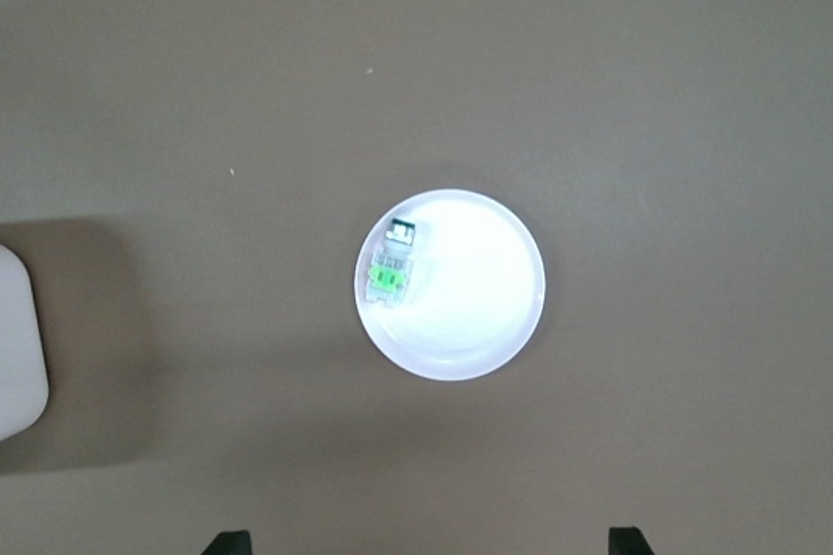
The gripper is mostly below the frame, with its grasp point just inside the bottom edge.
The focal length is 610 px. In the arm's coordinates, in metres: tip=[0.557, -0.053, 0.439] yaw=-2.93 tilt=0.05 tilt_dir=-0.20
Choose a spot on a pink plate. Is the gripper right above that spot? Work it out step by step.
Pink plate: at (468, 318)
Where the gripper would land: (477, 337)
Error right in the image ≈ -0.008 m
Error up in the image ≈ 0.019 m
Image right, in the arm's axes = (cos(yaw), sin(yaw)) = (cos(-2.93), sin(-2.93)) = (-0.978, -0.210)
Image up, in the arm's axes = (-sin(yaw), cos(yaw)) = (0.210, -0.978)
Move = error right × image right + error up × image up = -0.008 × (-0.978, -0.210) + 0.019 × (0.210, -0.978) = (0.012, -0.017) m
Target = tip + move = (0.557, -0.053) + (0.012, -0.017) = (0.569, -0.070) m
Distance to move = √(0.012² + (-0.017)²) = 0.021 m
Lined up (within 0.02 m)? 0.021 ≥ 0.02, so no
